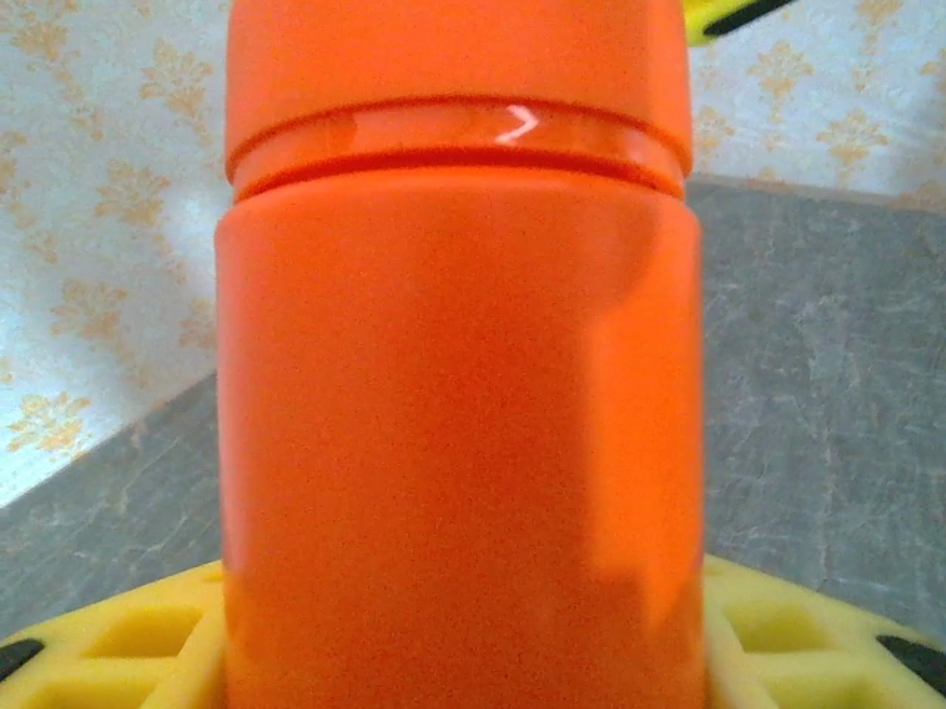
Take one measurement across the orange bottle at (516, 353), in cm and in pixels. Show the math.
True span ≈ 4.7 cm
Opposite edges: (220, 356), (697, 352)
Span in the image = √((697 - 220)² + (356 - 352)²) = 477 px
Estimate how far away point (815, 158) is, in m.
0.578
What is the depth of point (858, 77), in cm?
51.7
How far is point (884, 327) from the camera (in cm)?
39.3
